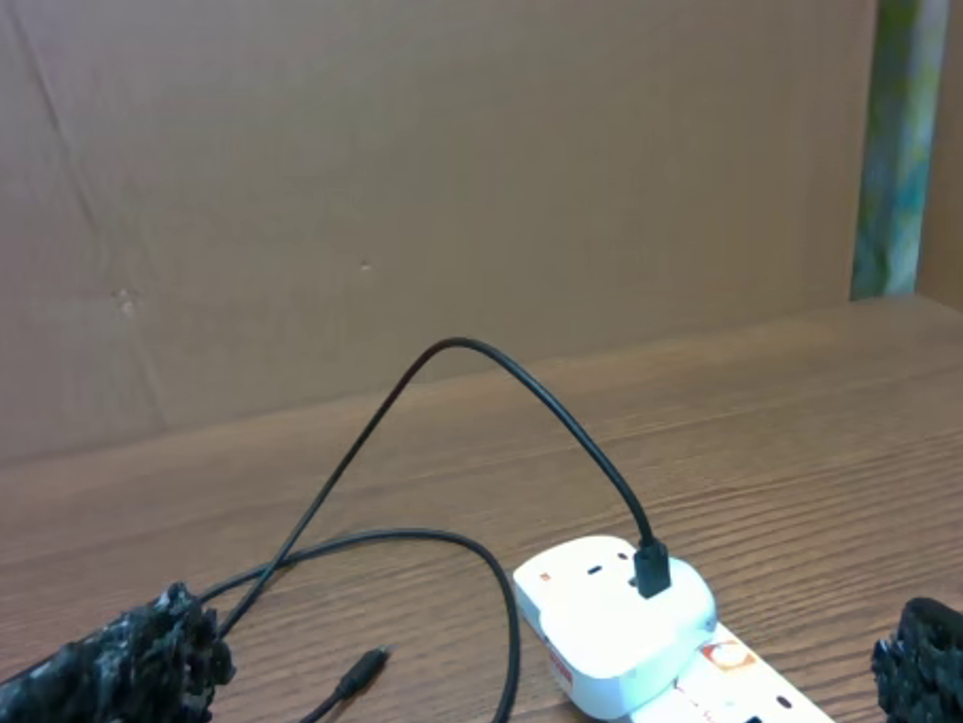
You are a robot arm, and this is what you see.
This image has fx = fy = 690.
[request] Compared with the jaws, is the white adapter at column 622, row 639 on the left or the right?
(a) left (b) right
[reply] b
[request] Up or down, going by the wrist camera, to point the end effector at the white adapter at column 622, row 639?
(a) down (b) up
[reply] a
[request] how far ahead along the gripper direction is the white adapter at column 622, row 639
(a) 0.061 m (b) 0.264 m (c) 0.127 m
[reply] c
